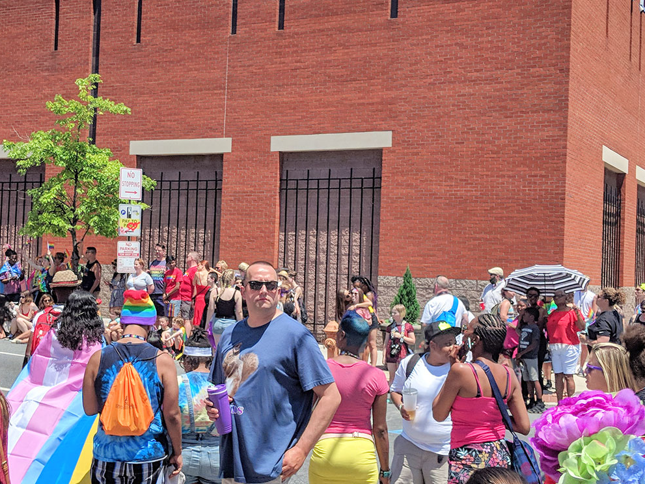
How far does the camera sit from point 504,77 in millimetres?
18102

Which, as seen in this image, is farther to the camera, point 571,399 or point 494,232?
point 494,232

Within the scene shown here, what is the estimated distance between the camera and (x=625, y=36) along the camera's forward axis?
22389mm

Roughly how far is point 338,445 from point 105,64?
1817cm

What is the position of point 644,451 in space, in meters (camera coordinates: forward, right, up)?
(2.13, 0.75, -0.49)

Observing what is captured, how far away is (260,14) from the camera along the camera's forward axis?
65.7ft

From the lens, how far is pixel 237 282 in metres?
16.9

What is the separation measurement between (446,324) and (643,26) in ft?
68.5

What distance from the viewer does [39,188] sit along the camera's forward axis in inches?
788

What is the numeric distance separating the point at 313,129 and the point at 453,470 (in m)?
14.3

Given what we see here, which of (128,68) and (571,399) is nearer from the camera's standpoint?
(571,399)

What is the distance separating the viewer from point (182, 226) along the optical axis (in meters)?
21.2

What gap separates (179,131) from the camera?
20788mm

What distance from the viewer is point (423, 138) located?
18.7 metres

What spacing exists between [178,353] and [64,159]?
27.0 feet

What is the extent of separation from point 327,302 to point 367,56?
5.44 m

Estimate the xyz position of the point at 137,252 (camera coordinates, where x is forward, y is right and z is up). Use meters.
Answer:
(14.74, -3.13, -0.17)

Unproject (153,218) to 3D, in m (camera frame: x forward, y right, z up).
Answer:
(21.56, -4.19, 0.57)

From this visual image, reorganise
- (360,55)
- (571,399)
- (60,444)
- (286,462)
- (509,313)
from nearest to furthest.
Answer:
(571,399)
(286,462)
(60,444)
(509,313)
(360,55)

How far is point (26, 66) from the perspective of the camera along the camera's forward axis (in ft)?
73.5

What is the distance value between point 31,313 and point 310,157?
7.06 meters

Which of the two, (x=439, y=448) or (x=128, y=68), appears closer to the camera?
(x=439, y=448)

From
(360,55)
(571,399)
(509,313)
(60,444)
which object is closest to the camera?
(571,399)
